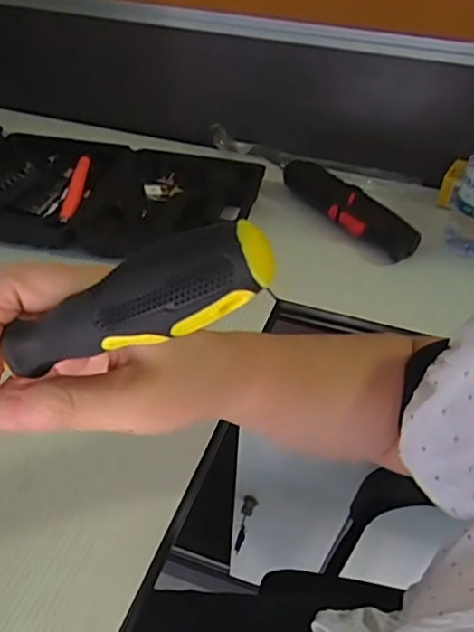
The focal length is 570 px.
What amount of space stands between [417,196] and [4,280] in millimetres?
607

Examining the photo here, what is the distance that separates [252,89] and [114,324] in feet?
2.03

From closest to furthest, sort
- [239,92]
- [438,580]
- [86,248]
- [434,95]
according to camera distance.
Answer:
[438,580], [86,248], [434,95], [239,92]

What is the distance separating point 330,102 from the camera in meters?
0.71

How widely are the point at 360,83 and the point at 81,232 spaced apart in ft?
1.22

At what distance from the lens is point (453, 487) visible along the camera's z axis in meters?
0.31

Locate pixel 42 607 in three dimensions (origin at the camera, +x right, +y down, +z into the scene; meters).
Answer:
(-0.112, 0.168, 0.317)

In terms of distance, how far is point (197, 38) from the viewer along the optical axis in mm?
726

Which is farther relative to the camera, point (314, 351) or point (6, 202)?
point (6, 202)

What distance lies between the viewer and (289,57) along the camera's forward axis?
703 mm

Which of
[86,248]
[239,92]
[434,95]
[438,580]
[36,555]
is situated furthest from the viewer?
[239,92]

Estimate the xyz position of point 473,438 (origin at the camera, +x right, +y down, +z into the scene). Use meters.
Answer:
(0.130, 0.067, 0.314)

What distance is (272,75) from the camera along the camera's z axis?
71.5cm

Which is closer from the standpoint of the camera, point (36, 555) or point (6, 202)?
point (36, 555)

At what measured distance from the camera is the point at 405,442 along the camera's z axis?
1.078ft

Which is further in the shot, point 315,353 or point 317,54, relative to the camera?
point 317,54

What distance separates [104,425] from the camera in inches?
8.13

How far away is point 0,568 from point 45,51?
70.8 centimetres

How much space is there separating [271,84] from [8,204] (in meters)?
0.35

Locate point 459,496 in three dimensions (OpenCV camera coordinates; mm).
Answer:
(119, 97, 304)

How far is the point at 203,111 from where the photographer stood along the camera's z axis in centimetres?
76.8

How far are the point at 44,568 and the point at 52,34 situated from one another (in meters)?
0.70

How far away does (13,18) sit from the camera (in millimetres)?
785
